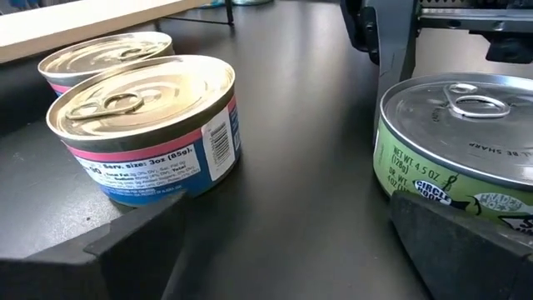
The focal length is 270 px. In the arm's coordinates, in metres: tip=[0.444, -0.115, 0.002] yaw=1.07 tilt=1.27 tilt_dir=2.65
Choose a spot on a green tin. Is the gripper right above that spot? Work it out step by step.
Green tin: at (466, 142)
Where the gripper would land: (293, 213)
Gap right in the image: about 0.062 m
Gap up in the image: about 0.002 m
Image right, in the arm's axes = (cos(yaw), sin(yaw)) = (cos(1.07), sin(1.07)) = (0.480, 0.877)
Image up, in the arm's axes = (-sin(yaw), cos(yaw)) = (-0.877, 0.480)
Move = gap right * image right + gap up * image up = 0.062 * (0.480, 0.877) + 0.002 * (-0.877, 0.480) = (0.028, 0.055) m
Goal = tip + move = (0.444, -0.115) + (0.028, 0.055) = (0.472, -0.060) m
Length of the move = sqrt(0.028^2 + 0.055^2) = 0.062 m
Lined up (within 0.02 m)? 0.062 >= 0.02, so no
